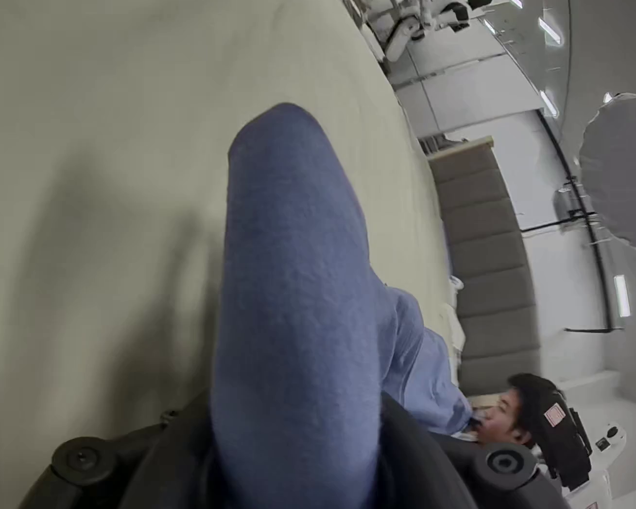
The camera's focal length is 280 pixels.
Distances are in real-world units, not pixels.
Determine the distance from point (153, 267) to point (142, 98).
=> Around 9.2 centimetres.
How far does the camera sit from point (75, 238)?
=> It's 8.6 centimetres away.
Find out if point (121, 104) is farther than 20 centimetres from the camera
=> No
Distance from camera to point (97, 337): does it exceed 20 centimetres?
=> No
